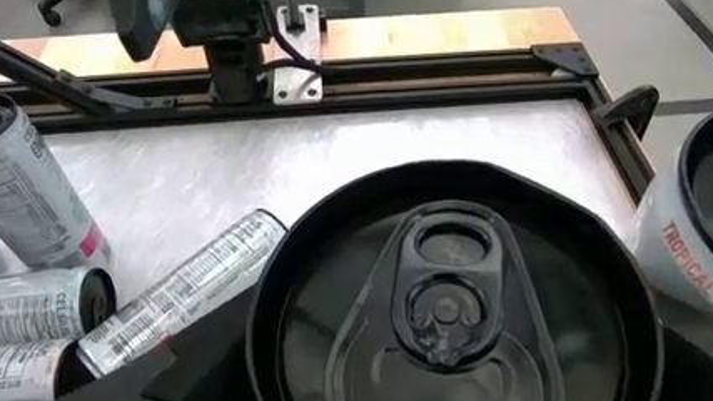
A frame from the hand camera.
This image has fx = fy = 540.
[INFO] forward distance from fingertips along the tool axis to the neighbour can at pixel (24, 373): 17.3 centimeters.
[INFO] fingertip-to-neighbour can at pixel (24, 373) lateral offset: Left by 23.0 centimeters.
[INFO] the black-topped can at pixel (453, 328) distance (gripper tips): 3.2 centimeters.
